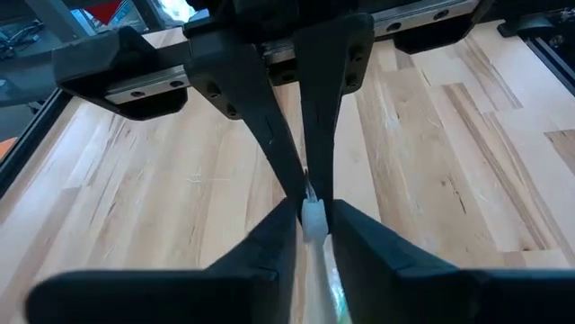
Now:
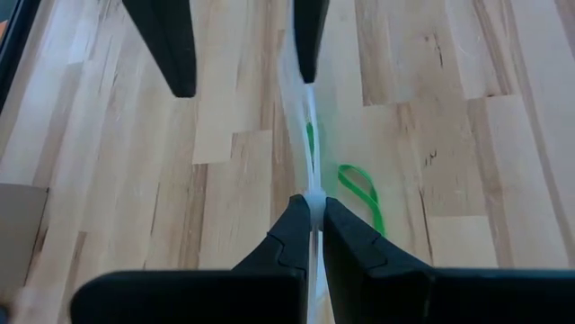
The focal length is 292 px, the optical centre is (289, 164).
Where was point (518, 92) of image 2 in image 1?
[556, 245]
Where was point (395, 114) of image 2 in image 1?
hidden
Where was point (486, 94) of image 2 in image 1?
[521, 248]
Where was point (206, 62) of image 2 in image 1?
[213, 195]
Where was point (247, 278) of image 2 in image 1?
on the gripper
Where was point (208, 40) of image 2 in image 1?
[217, 172]
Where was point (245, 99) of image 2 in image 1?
hidden
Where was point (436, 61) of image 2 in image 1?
[457, 207]
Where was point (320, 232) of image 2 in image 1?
on the gripper
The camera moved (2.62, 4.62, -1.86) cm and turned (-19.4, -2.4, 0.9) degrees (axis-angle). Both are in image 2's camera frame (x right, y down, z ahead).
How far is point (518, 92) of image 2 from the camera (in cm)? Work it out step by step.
In image 1: (556, 245)
Lens distortion: small
Without the rotation = (556, 245) rotated by (19.4, 2.4, -0.9) degrees = (570, 141)
Shift in x = 570 - 518 = 52 px
Pixels from centre = 570 - 289 = 281 px
Depth = (focal length * move right - pixels from centre * move ahead) / shift = (292 * 2.62 - 281 * (-1.86)) / 52 = (765.04 - (-522.66)) / 52 = 1287.7 / 52 = 24.8 cm
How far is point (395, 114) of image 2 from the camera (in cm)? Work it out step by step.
In image 1: hidden, so can't triangulate
Depth by eye ~ 27.2 cm
